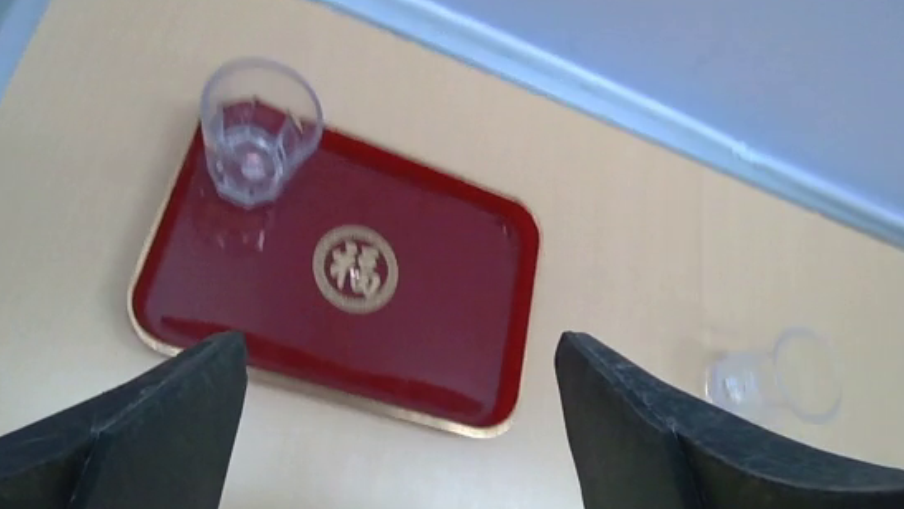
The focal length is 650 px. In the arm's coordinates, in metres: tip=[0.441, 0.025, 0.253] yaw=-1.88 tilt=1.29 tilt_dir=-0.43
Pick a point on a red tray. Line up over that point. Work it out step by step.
Red tray: at (379, 283)
Where the gripper would land: (258, 454)
Offset right in the picture ≈ 0.067 m
Offset up in the picture ≈ 0.108 m
Picture right, in the arm's axes = (cos(yaw), sin(yaw)) = (cos(-1.88), sin(-1.88)) = (-0.304, -0.953)
Picture up, in the arm's axes = (-sin(yaw), cos(yaw)) = (0.953, -0.304)
Move = offset right · picture right + offset up · picture up = 0.067 · (-0.304, -0.953) + 0.108 · (0.953, -0.304) = (0.083, -0.097) m
New position = tip + move = (0.441, 0.025) + (0.083, -0.097) = (0.524, -0.072) m
Length of the move = √(0.083² + (-0.097)²) = 0.128 m
Lined up to begin with (within 0.02 m)? 0.128 ≥ 0.02, so no
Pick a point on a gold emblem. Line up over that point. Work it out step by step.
Gold emblem: at (352, 261)
Where the gripper would land: (258, 454)
Offset right in the picture ≈ 0.049 m
Offset up in the picture ≈ 0.120 m
Picture right, in the arm's axes = (cos(yaw), sin(yaw)) = (cos(-1.88), sin(-1.88)) = (-0.304, -0.953)
Picture up, in the arm's axes = (-sin(yaw), cos(yaw)) = (0.953, -0.304)
Move = offset right · picture right + offset up · picture up = 0.049 · (-0.304, -0.953) + 0.120 · (0.953, -0.304) = (0.099, -0.083) m
New position = tip + move = (0.441, 0.025) + (0.099, -0.083) = (0.540, -0.058) m
Length of the move = √(0.099² + (-0.083)²) = 0.129 m
Lined up to begin with (within 0.02 m)? 0.129 ≥ 0.02, so no
